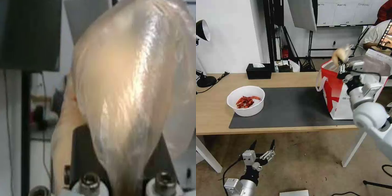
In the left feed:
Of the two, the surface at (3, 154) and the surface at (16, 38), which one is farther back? the surface at (3, 154)
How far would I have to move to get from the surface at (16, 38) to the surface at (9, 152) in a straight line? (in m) ~0.54 m
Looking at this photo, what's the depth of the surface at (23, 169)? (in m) ~1.39 m
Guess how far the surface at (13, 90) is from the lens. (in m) ~1.30 m
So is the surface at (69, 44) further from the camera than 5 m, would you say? no
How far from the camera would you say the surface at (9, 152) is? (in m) ~1.29 m
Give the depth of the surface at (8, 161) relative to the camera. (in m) ~1.28 m
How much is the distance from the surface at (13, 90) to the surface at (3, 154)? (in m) ~0.25 m
